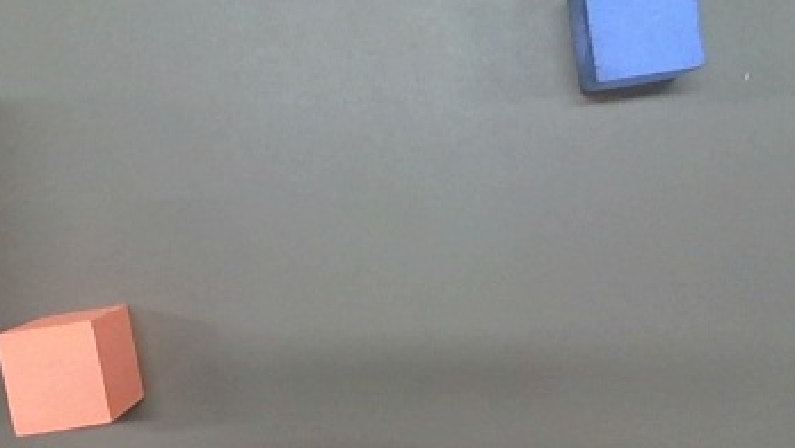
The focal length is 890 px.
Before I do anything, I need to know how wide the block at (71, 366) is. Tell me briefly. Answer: It measures about 7.9 cm.
